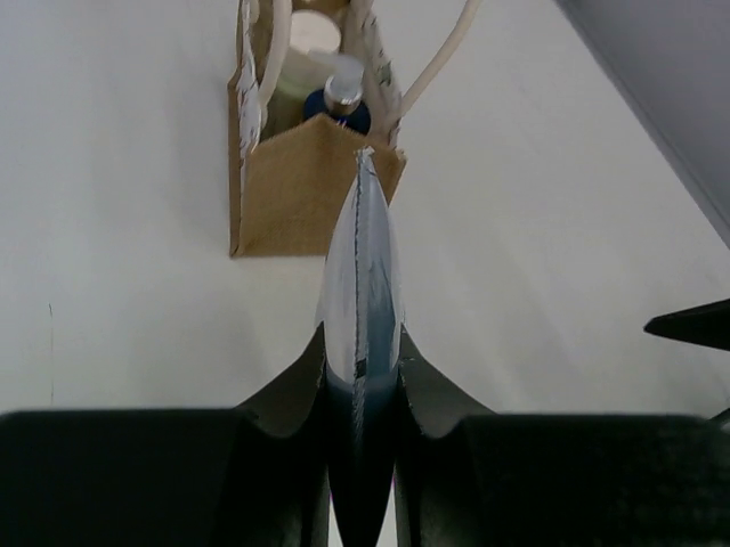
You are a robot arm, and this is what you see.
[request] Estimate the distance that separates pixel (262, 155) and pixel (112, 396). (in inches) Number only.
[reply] 9.0
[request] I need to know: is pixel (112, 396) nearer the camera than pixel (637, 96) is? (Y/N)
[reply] Y
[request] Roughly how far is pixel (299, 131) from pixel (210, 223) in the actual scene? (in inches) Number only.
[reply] 6.6
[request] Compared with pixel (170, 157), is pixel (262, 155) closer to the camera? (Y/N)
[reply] Y
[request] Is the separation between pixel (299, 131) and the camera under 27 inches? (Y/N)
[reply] Y
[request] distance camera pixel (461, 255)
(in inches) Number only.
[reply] 19.2
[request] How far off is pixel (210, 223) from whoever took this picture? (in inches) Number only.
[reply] 16.9
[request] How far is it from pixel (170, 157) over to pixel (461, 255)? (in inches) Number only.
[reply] 12.6
